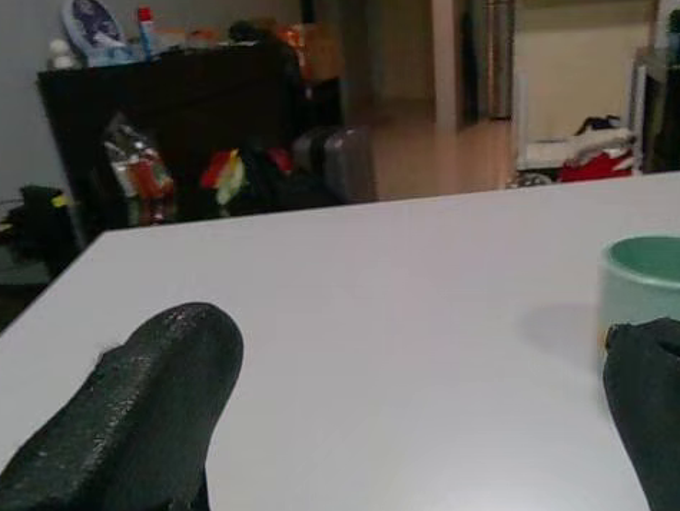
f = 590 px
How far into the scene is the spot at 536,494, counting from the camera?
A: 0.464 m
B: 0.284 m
B
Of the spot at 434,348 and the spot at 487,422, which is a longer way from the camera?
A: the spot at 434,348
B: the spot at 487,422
A
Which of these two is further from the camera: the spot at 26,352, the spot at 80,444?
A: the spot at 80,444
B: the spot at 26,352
B
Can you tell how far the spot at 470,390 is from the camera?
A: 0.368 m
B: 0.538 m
A
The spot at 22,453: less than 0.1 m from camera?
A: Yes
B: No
A
